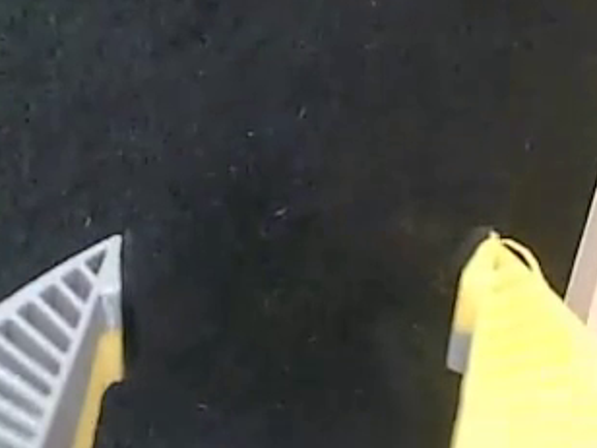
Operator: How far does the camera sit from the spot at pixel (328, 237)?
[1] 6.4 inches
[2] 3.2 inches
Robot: [1]
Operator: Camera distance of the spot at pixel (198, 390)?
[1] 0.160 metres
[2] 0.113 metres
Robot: [1]
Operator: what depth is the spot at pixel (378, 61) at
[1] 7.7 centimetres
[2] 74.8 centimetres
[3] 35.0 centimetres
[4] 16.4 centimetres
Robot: [4]
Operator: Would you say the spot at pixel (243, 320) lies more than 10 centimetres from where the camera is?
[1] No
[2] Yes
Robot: [2]
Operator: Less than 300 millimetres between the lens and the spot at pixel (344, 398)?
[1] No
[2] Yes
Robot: [2]
